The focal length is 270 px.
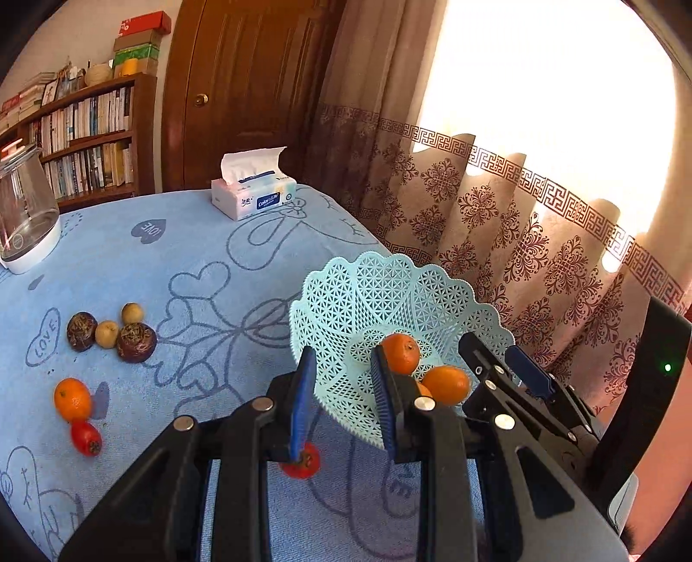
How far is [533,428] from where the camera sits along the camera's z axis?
0.075m

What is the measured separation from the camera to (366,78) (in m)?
0.786

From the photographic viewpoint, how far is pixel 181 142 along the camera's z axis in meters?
1.006

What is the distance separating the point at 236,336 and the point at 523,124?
0.722 m

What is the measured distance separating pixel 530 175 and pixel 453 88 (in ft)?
1.223

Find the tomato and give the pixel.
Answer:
(303, 467)

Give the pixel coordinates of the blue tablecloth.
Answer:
(181, 241)

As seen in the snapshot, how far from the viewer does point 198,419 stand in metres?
0.162

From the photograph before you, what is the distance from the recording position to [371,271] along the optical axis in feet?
0.950

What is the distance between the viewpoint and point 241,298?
269 millimetres

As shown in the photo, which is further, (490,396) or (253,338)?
(253,338)

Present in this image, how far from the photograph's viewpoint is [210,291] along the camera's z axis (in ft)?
0.870

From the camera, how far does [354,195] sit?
108.3 cm

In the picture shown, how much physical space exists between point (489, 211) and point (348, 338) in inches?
22.13

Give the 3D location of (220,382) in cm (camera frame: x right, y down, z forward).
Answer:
(-10.1, 8.0, 19.3)

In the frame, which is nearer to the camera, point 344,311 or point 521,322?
point 344,311

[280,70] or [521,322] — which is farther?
[280,70]

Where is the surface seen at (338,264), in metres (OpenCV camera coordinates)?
(-0.005, -0.021, 0.264)

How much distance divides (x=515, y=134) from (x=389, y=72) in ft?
1.962
